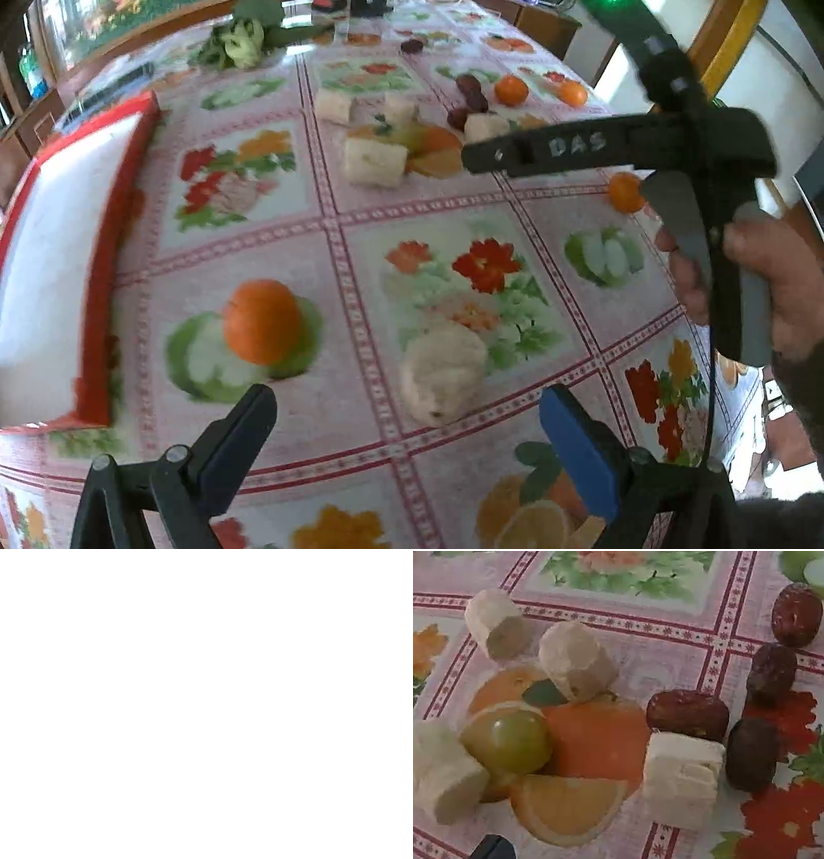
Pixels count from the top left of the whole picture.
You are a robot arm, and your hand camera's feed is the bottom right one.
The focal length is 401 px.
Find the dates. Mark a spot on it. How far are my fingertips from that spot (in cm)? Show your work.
Where the fingertips would meet: at (672, 837), depth: about 12.9 cm
Dates: at (752, 752), depth: about 13.2 cm
Forward = object depth - fingertip depth = 13.2 - 12.9 = 0.3 cm
Right of the fingertips: about 2.7 cm
Down from the fingertips: about -2.8 cm
Straight-line distance = sqrt(forward^2 + right^2 + down^2) = sqrt(0.3^2 + 2.7^2 + (-2.8)^2) = 3.9 cm
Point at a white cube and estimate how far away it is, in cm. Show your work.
Position in the image: (682, 778)
Edges: (672, 826), (688, 736)
Apparent span = sqrt((688 - 672)^2 + (826 - 736)^2) = 91 px
Physical span: about 2.8 cm
Distance from the camera = focal length * physical span / apparent span = 401 * 2.8 / 91 = 12.3 cm
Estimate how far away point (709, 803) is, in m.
0.113
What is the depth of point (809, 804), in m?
0.135
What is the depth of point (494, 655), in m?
0.165
